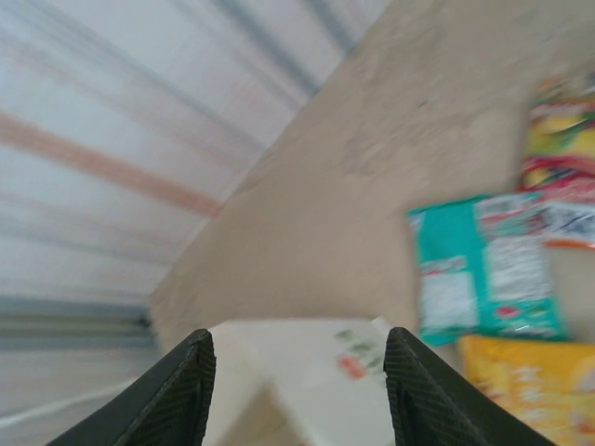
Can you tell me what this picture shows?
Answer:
A blurry, tilted view shows two dark gripper fingers near a white object with a red mark, with colorful packets on a tan surface to the right and pale, ridged panels to the left.
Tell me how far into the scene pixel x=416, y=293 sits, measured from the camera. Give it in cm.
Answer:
42.6
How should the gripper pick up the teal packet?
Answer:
Pinch it gently by an edge, without squeezing hard, so the packet doesn't tear or its contents get crushed.
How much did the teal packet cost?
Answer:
I can't tell what the teal packet cost from the photo.
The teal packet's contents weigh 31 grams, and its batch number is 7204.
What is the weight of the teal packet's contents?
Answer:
The teal packet's contents weigh 31 grams.
